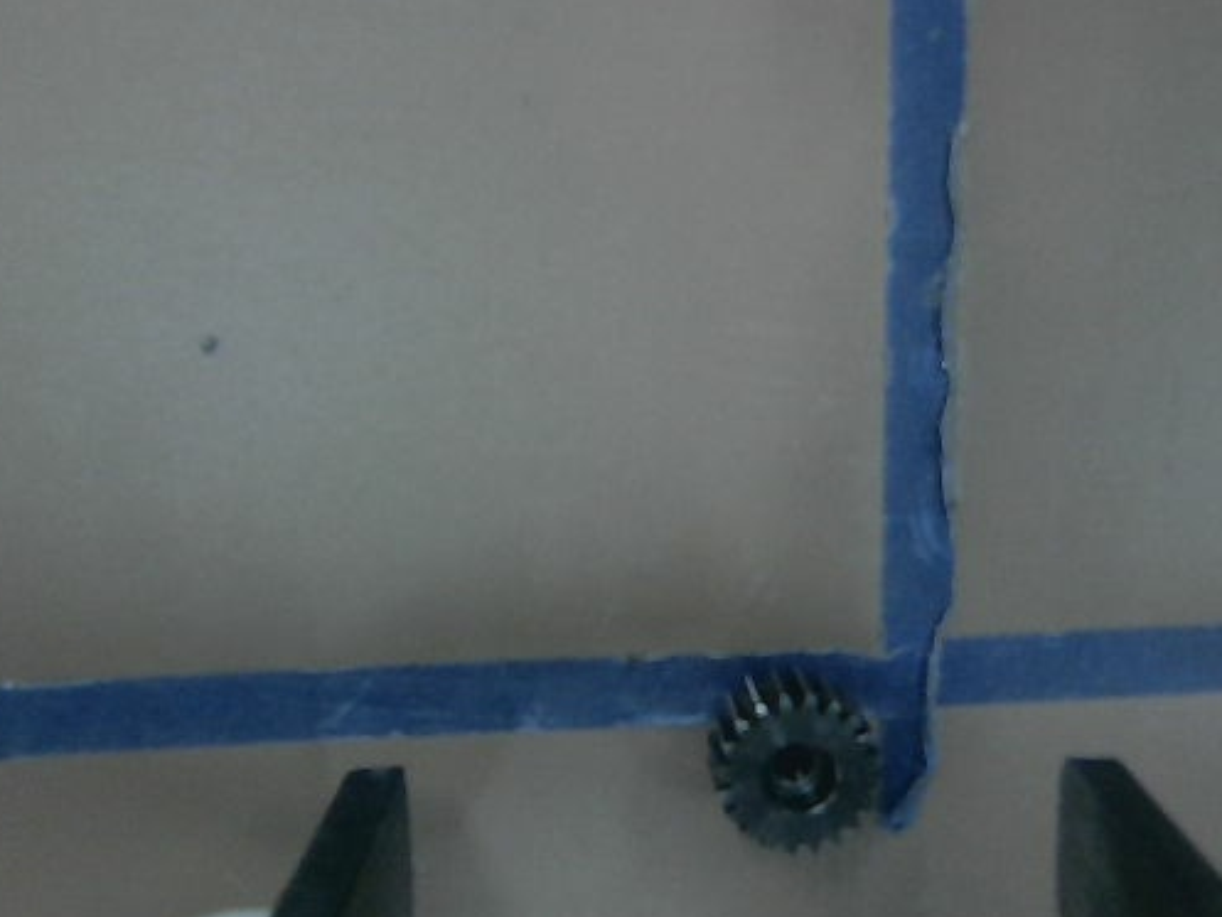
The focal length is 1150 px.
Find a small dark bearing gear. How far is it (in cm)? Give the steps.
Pixel: (792, 751)
Edge pixels: (726, 706), (857, 818)
Span in the image = √((857 - 726)² + (818 - 706)²) = 172 px
Physical span ≈ 2.5 cm
Distance from the camera = focal length × physical span / span in the image = 1150 × 2.5 / 172 = 16.7 cm
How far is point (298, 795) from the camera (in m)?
0.16
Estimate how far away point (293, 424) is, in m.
0.15
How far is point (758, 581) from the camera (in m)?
0.16
